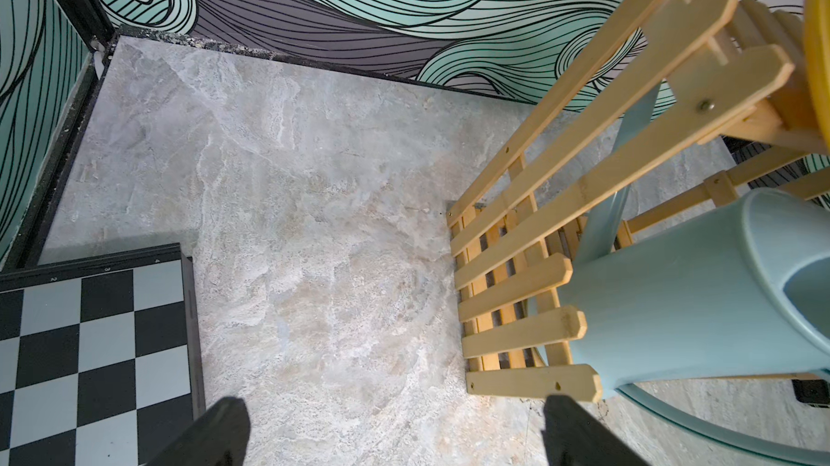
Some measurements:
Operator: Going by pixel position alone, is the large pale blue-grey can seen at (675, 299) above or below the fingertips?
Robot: In the image, the large pale blue-grey can seen at (675, 299) is above the fingertips.
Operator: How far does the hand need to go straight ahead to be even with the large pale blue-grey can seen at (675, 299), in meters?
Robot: About 0.117m, forward only.
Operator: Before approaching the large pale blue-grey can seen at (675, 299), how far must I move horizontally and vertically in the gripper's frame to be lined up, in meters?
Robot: Move 0.204m right and 0.052m down.
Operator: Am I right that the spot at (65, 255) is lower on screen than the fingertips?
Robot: No.
